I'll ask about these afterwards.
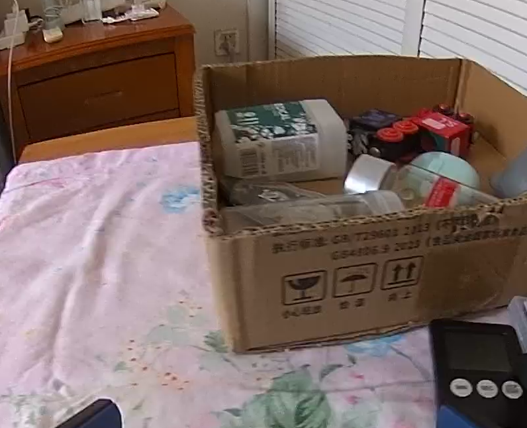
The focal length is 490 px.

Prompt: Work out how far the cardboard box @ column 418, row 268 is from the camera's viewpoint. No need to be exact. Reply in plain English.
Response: Approximately 9 in.

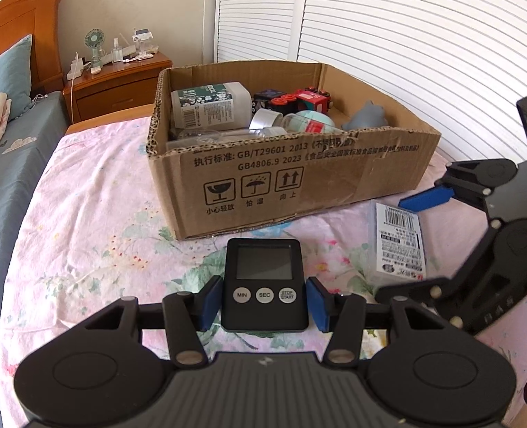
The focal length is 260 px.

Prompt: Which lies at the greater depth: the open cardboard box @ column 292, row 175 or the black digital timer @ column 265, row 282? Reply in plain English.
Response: The open cardboard box, I'd say.

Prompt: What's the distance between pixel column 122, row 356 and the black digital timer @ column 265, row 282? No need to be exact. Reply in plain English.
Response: About 4 in.

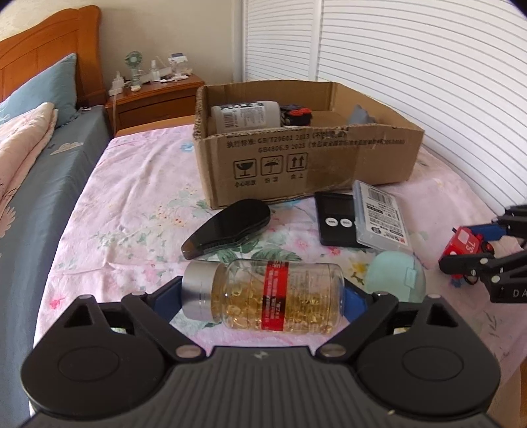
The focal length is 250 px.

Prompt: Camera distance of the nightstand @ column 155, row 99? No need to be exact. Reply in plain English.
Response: Close to 36 in.

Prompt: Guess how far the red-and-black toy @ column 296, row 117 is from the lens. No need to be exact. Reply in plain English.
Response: Estimated at 13 in.

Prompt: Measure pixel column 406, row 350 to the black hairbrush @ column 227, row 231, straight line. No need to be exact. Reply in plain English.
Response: About 7 in, straight-line.

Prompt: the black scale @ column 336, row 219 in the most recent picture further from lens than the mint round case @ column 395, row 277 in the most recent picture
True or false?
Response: True.

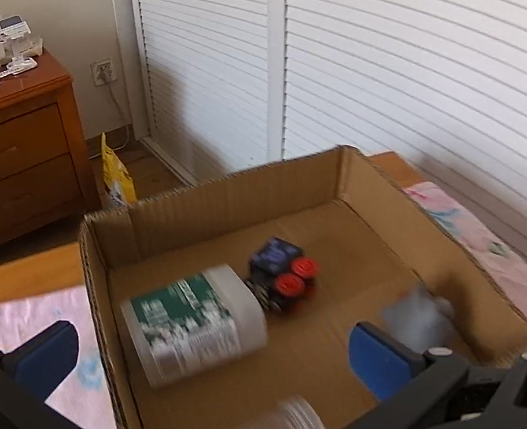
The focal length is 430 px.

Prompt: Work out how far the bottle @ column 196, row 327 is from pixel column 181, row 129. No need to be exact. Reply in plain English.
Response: About 46 in.

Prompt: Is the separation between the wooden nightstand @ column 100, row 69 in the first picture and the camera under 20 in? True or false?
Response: False.

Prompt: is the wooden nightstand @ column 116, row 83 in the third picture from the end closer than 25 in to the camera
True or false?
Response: False.

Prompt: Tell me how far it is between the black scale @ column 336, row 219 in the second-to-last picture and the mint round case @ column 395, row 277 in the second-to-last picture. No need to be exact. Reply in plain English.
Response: Somewhere around 3 in.

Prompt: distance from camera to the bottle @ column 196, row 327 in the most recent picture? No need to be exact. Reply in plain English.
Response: Estimated at 10 in.

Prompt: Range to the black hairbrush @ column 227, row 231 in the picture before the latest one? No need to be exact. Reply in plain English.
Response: That's 8 in.

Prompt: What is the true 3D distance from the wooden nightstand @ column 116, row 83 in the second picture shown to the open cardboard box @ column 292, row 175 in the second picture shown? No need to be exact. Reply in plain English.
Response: About 39 in apart.

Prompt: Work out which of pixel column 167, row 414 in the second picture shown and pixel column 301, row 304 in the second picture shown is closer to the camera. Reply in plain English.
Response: pixel column 167, row 414 in the second picture shown

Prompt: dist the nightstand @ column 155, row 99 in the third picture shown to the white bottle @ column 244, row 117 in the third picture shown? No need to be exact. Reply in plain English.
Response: approx 35 in

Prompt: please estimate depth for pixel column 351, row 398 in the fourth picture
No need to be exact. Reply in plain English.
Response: It's 10 in away.

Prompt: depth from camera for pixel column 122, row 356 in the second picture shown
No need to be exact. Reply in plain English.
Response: Its depth is about 2 in.

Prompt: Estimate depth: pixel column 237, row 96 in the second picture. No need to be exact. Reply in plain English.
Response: The camera is 10 in from pixel column 237, row 96 in the second picture.

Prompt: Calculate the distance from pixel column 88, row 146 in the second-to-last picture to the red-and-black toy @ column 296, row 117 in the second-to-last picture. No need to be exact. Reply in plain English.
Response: Looks like 27 in.

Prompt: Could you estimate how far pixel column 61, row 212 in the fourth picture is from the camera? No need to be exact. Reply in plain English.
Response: Maybe 43 in.

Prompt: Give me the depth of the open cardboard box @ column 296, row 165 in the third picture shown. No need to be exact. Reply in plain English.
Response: Estimated at 9 in.

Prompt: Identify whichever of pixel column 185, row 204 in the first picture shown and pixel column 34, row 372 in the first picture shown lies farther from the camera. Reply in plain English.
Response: Probably pixel column 185, row 204 in the first picture shown.

